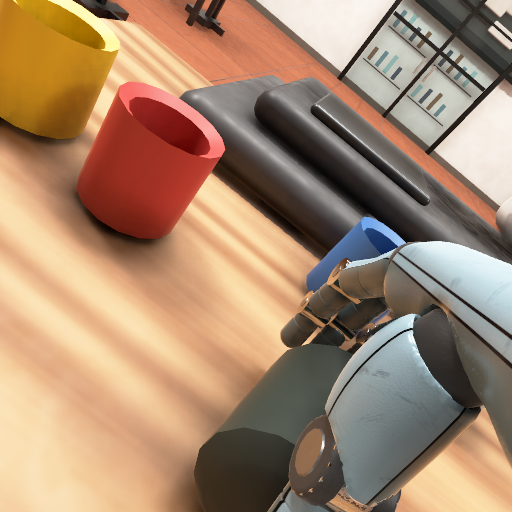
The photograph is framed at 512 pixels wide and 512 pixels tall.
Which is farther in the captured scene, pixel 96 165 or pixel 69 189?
pixel 69 189

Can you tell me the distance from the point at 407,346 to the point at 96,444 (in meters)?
0.137

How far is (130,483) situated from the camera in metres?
0.169

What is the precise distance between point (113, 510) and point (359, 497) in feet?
0.342

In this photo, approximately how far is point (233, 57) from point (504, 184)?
7499 mm

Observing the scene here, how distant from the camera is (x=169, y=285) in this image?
0.860ft

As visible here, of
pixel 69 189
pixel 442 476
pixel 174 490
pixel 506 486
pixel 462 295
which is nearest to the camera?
pixel 462 295

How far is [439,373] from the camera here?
0.313 ft

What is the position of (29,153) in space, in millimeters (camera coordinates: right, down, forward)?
(-149, -67, 270)

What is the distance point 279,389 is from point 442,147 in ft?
33.621

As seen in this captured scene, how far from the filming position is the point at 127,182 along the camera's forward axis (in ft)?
0.792

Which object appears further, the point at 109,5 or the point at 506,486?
the point at 109,5

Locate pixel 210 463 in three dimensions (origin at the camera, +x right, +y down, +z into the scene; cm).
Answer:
(-1.8, 8.0, 15.9)

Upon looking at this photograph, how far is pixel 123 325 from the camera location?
0.220 meters

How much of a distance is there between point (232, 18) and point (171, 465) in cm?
705.5

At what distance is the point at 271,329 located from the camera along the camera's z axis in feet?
0.959

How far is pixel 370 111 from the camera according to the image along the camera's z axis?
8397mm

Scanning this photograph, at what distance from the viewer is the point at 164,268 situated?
270 mm

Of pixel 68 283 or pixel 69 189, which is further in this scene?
pixel 69 189

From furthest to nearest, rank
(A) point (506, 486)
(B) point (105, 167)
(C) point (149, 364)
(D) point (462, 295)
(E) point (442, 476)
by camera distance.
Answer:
(A) point (506, 486), (E) point (442, 476), (B) point (105, 167), (C) point (149, 364), (D) point (462, 295)

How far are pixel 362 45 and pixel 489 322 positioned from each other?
9.798 meters

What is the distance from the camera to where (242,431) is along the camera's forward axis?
0.151 m

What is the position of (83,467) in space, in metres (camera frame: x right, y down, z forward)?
(-0.068, 0.084, 0.162)
